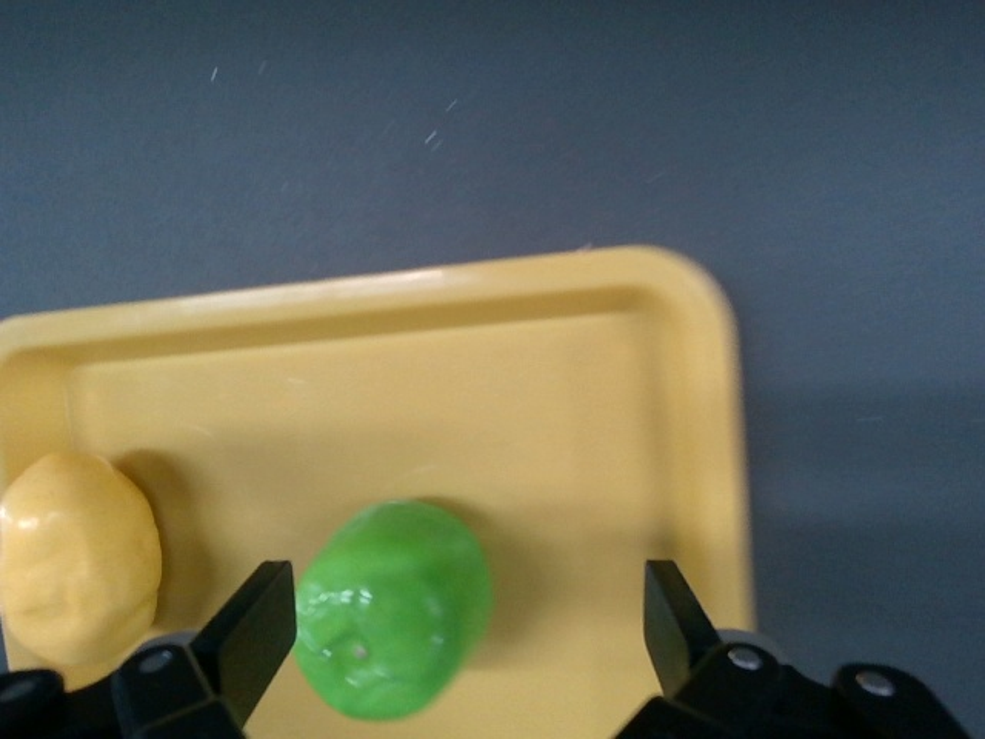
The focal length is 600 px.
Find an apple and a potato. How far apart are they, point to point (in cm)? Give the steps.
Apple: at (393, 608), depth ~ 20.1 cm
Potato: at (77, 562), depth ~ 23.6 cm
Gap across the image ~ 13.3 cm
Depth gap = 23.6 - 20.1 = 3.5 cm
Straight-line distance = sqrt(gap across the image**2 + depth gap**2) = sqrt(13.3**2 + 3.5**2) = 13.8 cm
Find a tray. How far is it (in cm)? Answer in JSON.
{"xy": [585, 387], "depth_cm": 25.3}
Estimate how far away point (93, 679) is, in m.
0.285
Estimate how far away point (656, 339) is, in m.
0.245
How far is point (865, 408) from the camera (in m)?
0.242
